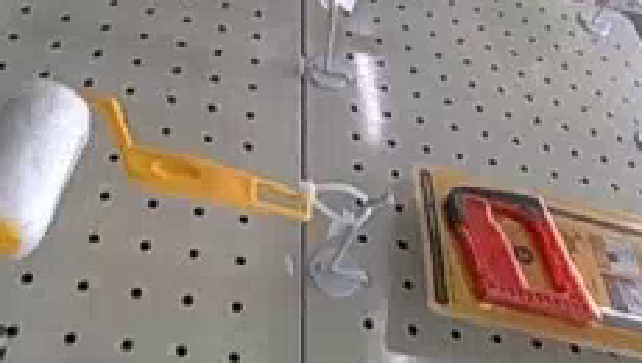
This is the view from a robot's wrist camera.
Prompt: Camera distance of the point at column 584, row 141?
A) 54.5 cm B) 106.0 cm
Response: A)

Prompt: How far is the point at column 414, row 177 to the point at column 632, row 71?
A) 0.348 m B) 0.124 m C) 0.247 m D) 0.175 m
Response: A)

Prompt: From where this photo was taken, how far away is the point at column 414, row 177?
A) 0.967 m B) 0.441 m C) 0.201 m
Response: B)

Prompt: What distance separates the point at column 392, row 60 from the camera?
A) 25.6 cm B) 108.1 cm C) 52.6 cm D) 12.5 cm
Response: C)

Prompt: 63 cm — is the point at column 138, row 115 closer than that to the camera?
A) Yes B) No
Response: A)

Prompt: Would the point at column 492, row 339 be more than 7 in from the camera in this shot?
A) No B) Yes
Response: B)

